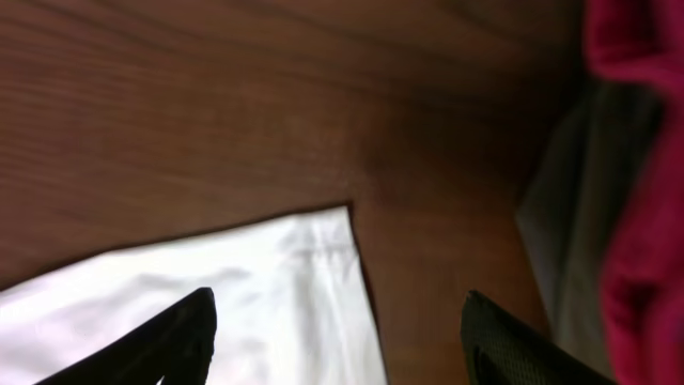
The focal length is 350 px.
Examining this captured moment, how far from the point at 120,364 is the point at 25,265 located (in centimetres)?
21.3

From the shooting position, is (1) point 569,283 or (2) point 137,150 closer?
(1) point 569,283

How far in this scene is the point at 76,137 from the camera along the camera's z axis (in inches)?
8.12

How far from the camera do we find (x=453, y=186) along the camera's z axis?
0.191 metres

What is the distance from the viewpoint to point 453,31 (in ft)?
0.633

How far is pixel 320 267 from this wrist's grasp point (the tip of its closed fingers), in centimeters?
10.0

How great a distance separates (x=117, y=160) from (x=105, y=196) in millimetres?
22

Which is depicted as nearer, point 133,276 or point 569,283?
point 569,283

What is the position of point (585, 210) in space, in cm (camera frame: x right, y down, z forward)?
(11.4, 0.9, 15.9)

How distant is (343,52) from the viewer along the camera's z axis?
0.197 meters

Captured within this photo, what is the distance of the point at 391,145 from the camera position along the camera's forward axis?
0.194m

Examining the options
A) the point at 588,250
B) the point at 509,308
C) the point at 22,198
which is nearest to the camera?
the point at 588,250

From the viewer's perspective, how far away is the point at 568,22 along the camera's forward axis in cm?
18.9

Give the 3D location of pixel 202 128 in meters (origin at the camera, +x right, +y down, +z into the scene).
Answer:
(-0.079, -0.036, 0.201)

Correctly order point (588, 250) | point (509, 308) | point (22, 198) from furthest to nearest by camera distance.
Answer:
point (22, 198), point (509, 308), point (588, 250)

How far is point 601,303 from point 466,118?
10.7 centimetres

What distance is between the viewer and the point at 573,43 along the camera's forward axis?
18.8 cm

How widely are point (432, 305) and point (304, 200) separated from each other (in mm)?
91

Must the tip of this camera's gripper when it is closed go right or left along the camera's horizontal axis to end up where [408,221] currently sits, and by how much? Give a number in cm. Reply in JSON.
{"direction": "right", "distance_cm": 3.9}

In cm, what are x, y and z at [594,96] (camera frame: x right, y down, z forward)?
(13.0, -4.8, 17.4)

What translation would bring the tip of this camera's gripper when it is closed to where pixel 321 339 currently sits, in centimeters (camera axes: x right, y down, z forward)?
(-1.0, 4.8, 9.8)

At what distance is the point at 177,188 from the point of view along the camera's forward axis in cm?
20.1

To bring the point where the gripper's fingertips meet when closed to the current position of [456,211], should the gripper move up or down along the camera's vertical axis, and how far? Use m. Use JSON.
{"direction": "up", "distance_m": 0.024}

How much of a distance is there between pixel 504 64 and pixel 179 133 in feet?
0.620

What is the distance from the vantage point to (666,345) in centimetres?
11.7

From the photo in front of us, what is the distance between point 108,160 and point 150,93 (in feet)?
0.155

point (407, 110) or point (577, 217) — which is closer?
point (577, 217)
